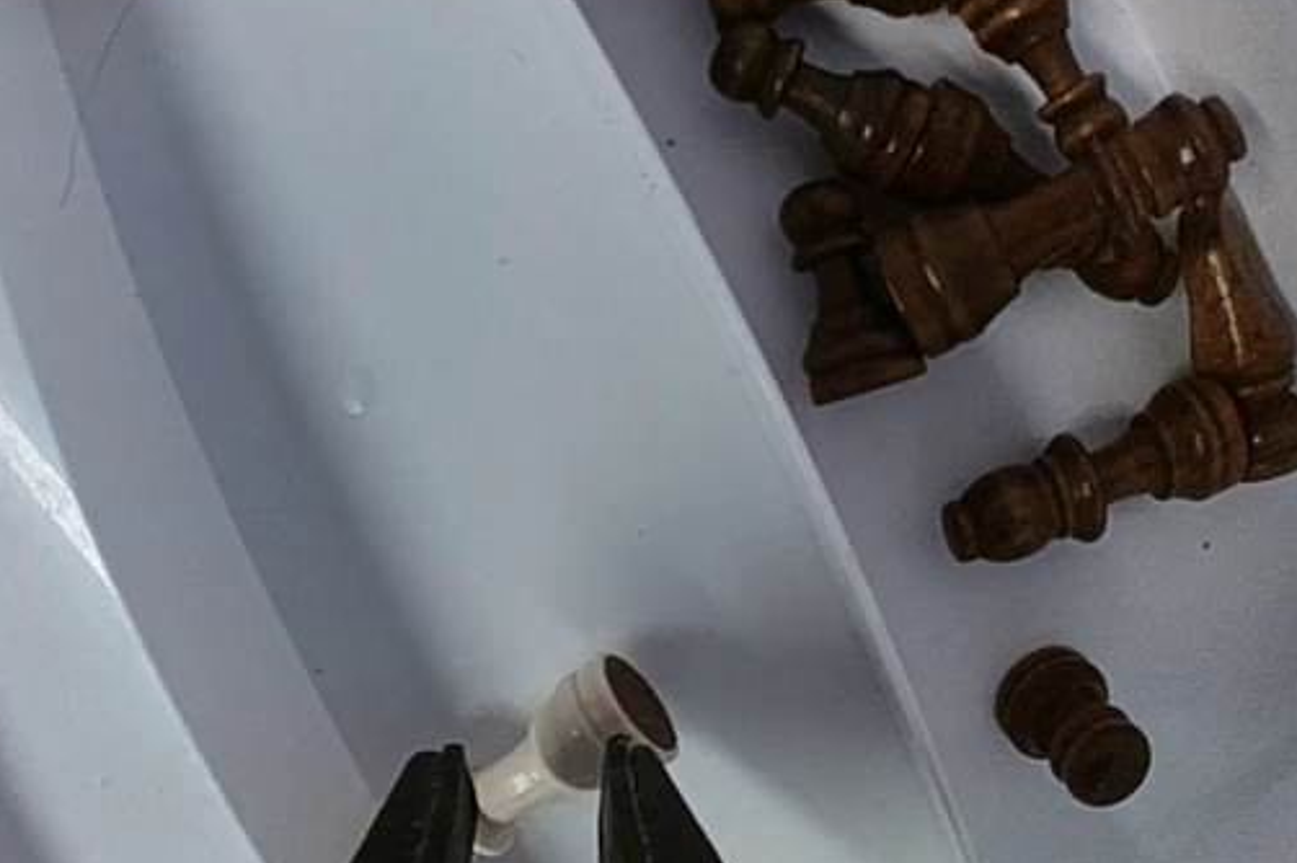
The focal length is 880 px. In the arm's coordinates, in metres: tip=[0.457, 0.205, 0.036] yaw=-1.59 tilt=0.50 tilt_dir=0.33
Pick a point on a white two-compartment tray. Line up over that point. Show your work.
White two-compartment tray: pixel (223, 357)
Spot straight below the gripper: (550, 732)
Offset right in the picture: about -0.051 m
Offset up in the picture: about 0.050 m
Picture right, in the arm's axes = (cos(yaw), sin(yaw)) = (cos(-1.59), sin(-1.59)) = (-0.019, -1.000)
Picture up, in the arm's axes = (-sin(yaw), cos(yaw)) = (1.000, -0.019)
Move = offset right * picture right + offset up * picture up = -0.051 * (-0.019, -1.000) + 0.050 * (1.000, -0.019) = (0.051, 0.050) m
New position = tip + move = (0.457, 0.205) + (0.051, 0.050) = (0.508, 0.255) m
Distance to move = sqrt(0.051^2 + 0.050^2) = 0.071 m
Lined up to begin with (within 0.02 m)? 0.071 >= 0.02, so no
